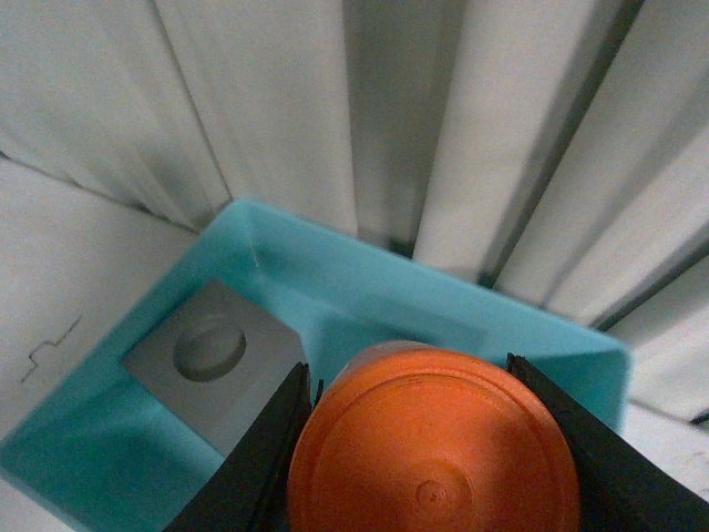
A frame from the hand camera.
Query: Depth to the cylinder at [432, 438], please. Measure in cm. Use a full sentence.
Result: The camera is separated from the cylinder at [432, 438] by 7 centimetres.
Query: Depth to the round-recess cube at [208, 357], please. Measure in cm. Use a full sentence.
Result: The camera is separated from the round-recess cube at [208, 357] by 31 centimetres.
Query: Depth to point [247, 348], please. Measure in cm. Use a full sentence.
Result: The camera is separated from point [247, 348] by 32 centimetres.
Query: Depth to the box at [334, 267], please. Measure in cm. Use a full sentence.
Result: The camera is separated from the box at [334, 267] by 37 centimetres.
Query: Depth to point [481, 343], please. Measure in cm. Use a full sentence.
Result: The camera is separated from point [481, 343] by 34 centimetres.
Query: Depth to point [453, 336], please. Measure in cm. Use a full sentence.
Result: The camera is separated from point [453, 336] by 35 centimetres.
